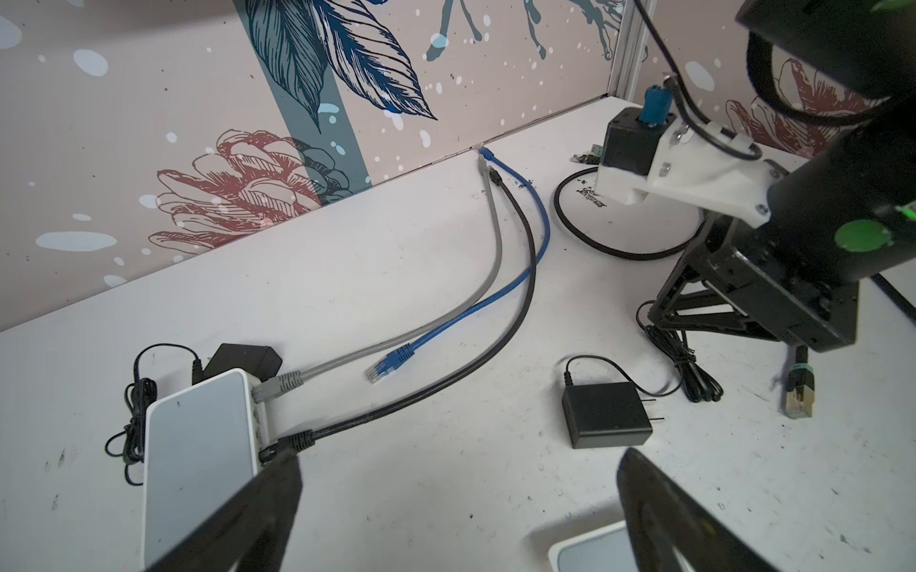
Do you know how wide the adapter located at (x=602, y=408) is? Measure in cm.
5.3

